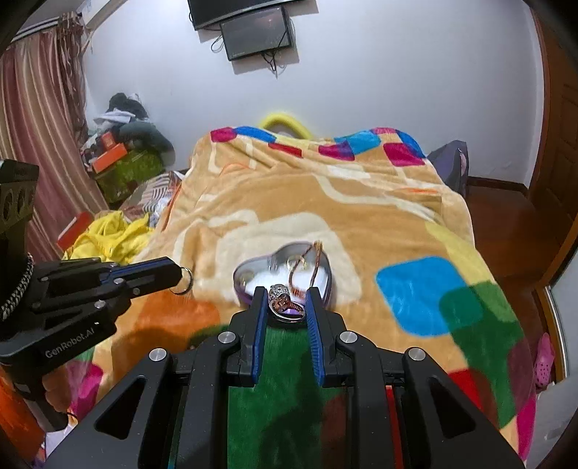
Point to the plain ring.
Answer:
(183, 281)

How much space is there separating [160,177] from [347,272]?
3.651 ft

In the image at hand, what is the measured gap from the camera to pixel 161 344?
170mm

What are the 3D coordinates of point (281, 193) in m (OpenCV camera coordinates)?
(-0.012, -0.066, 0.358)

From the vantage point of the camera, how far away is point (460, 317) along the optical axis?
16.1 cm

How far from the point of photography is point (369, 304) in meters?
0.20

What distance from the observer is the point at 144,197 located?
97.7 centimetres

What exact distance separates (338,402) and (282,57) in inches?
57.33

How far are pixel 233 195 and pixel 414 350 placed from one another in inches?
14.72

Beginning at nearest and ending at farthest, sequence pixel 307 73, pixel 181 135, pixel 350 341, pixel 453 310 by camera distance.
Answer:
pixel 350 341
pixel 453 310
pixel 307 73
pixel 181 135

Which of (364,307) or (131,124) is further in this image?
(131,124)

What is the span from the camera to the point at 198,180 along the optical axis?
1.943 feet

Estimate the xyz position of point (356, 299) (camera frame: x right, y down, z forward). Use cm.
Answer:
(6.7, 6.4, 21.1)

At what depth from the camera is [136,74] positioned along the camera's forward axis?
3.574ft

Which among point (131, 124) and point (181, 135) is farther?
point (181, 135)

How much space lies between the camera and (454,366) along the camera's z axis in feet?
0.40

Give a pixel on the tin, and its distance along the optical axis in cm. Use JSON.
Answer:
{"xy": [328, 285], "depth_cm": 19.4}

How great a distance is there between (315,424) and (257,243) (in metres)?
0.23

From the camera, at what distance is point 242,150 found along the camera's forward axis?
0.61m
